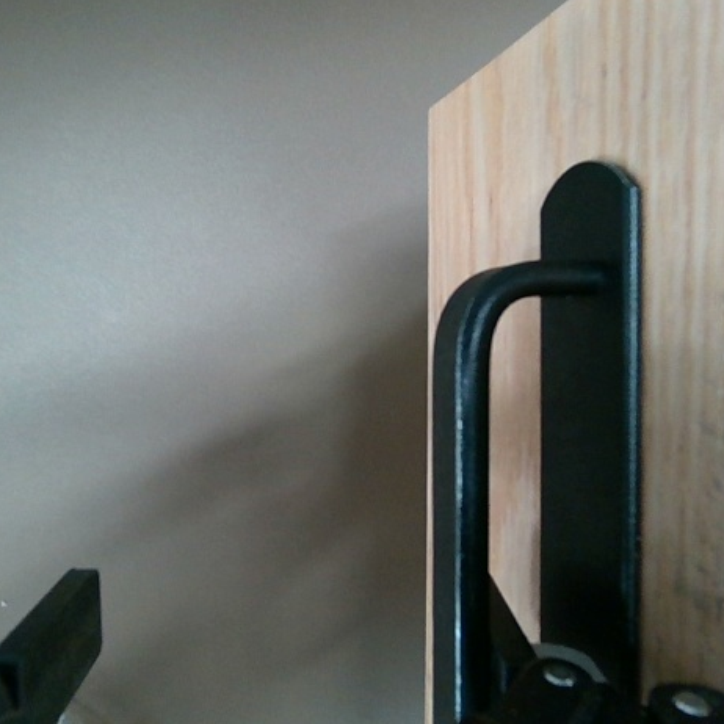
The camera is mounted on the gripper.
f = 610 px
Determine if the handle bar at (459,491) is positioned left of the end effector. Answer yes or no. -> No.
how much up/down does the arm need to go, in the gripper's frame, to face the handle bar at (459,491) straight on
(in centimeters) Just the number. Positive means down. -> -3.5
